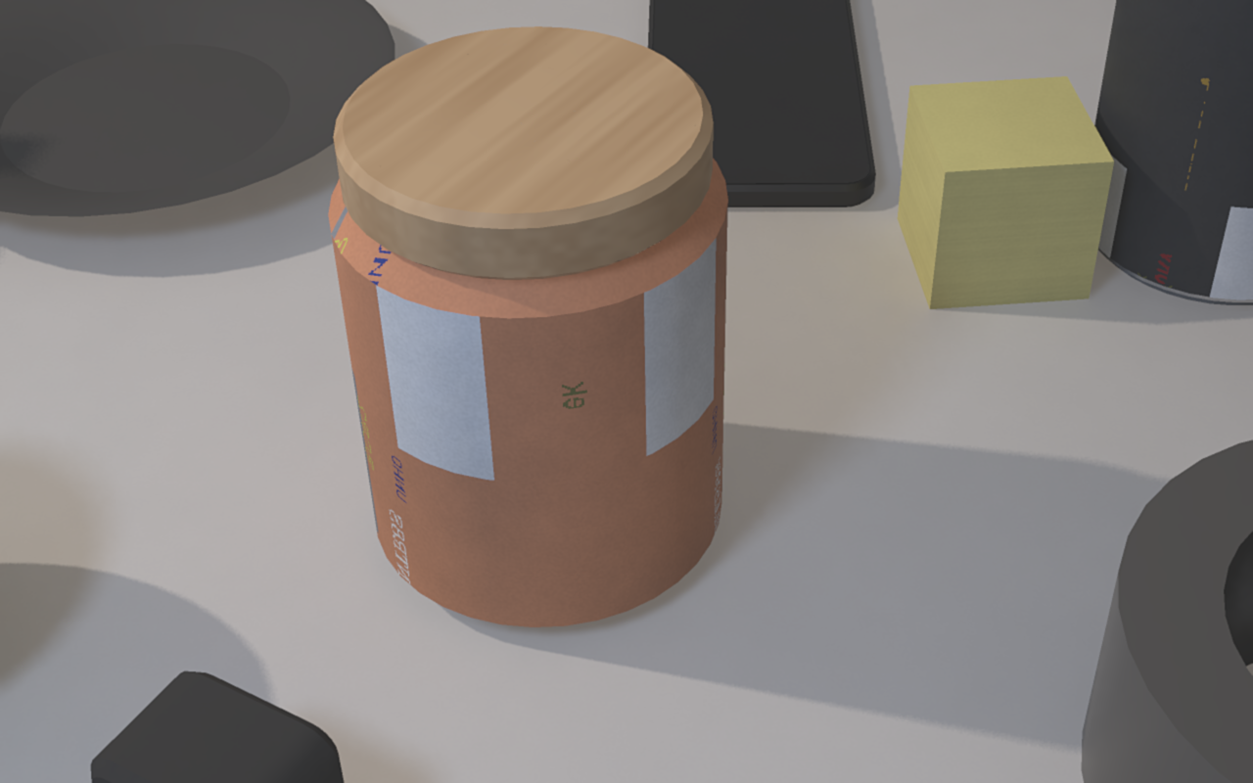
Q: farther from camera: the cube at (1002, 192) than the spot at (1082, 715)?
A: Yes
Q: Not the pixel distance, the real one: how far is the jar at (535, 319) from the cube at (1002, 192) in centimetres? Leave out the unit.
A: 17.5
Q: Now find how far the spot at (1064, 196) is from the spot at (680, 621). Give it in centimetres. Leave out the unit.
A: 15.9
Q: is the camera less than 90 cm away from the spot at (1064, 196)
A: Yes
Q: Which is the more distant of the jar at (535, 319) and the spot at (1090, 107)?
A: spot at (1090, 107)
